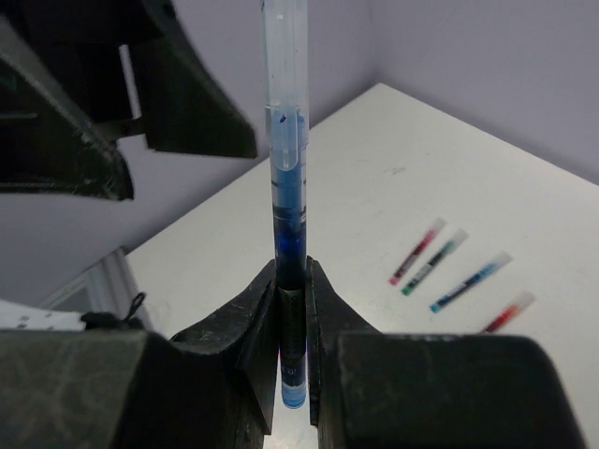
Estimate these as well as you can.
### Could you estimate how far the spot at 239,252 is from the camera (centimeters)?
about 68.3 cm

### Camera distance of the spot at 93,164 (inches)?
about 4.2 in

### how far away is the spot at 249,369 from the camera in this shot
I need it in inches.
about 2.7 in

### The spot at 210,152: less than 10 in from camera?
yep

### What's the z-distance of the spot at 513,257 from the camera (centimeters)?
about 53.1 cm

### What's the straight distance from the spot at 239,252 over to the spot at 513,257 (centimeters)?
about 45.2 cm

